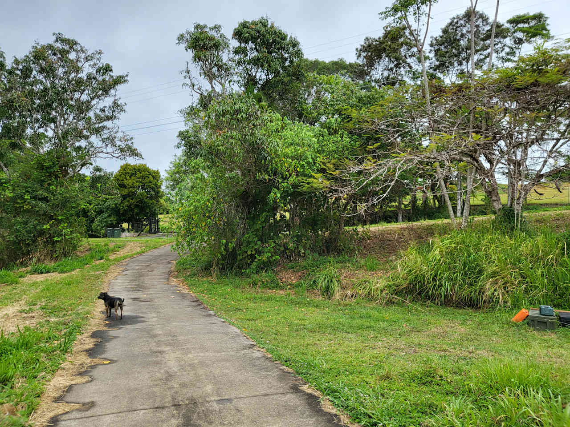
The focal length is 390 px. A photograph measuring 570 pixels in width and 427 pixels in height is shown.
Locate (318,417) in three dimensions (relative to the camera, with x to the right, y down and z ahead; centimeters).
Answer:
(28, 175, 333)

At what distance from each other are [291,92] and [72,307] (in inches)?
568

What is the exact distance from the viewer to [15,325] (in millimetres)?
6477

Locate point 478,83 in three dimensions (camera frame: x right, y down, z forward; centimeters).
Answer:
(510, -342, 1030)

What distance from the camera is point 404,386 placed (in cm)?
376

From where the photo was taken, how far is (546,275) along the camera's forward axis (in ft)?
25.7

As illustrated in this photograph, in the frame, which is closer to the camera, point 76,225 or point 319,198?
point 319,198

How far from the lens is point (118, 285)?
11.9 metres

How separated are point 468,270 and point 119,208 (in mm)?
34335

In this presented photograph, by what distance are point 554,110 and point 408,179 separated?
4.36 metres

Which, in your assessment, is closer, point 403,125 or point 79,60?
point 403,125

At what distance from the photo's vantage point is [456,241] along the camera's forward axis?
9742mm

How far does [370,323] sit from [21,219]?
53.2 ft

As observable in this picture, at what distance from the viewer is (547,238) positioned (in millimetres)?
8969

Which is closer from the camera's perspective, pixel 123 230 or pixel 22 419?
pixel 22 419

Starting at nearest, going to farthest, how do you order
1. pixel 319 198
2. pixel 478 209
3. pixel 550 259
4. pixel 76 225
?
pixel 550 259 → pixel 319 198 → pixel 76 225 → pixel 478 209

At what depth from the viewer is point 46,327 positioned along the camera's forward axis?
6.39m

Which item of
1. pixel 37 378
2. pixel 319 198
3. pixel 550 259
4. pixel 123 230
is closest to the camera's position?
pixel 37 378

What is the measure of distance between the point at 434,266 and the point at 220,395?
6599mm

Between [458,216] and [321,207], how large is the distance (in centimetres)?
1051

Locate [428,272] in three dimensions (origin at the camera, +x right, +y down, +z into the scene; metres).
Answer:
(3.25, 1.34, 8.84)

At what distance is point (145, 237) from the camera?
3556 cm

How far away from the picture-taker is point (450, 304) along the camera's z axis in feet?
27.6
